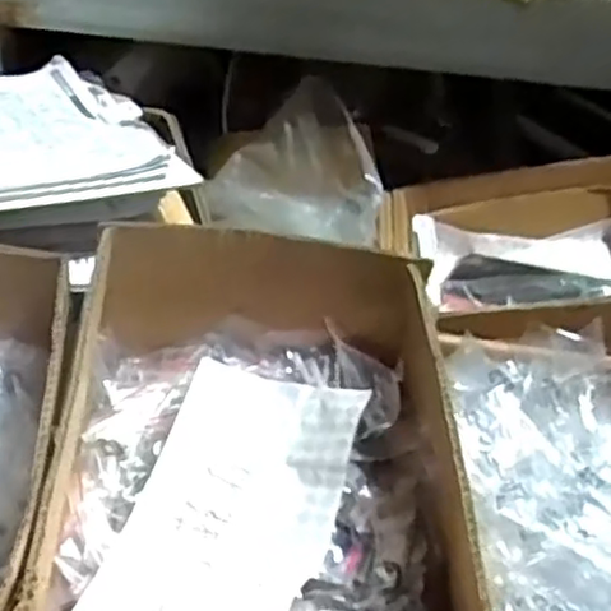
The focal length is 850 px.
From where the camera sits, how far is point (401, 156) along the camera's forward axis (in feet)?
3.411

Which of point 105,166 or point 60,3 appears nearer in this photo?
point 105,166

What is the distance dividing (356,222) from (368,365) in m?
0.258

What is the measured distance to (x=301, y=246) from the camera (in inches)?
23.11

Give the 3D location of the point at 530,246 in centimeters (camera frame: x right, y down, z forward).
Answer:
(23.9, -6.2, 95.4)

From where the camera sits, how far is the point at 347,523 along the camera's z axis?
0.529 meters

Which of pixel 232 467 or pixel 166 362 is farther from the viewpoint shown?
pixel 166 362

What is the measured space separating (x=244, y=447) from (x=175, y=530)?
0.228 feet

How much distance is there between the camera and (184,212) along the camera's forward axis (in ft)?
2.332

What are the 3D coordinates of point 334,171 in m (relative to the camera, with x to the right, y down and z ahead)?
(0.028, -0.132, 0.862)

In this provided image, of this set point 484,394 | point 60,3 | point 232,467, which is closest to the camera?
point 232,467

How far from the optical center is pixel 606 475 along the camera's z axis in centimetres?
65.5

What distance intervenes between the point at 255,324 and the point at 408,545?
20.2 cm

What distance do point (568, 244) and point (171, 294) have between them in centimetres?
50.4

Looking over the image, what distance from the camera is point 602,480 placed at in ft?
2.131

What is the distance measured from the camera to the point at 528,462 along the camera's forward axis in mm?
638

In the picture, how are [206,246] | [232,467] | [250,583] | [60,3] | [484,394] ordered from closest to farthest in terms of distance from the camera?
1. [250,583]
2. [232,467]
3. [206,246]
4. [484,394]
5. [60,3]

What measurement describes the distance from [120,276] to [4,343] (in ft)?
0.307

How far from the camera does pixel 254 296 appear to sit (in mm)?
617

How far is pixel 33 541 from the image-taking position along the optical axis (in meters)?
0.375

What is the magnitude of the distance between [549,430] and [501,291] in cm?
21.8

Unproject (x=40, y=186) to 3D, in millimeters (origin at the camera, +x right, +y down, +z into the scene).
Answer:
(-182, -82, 573)

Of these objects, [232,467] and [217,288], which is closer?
[232,467]
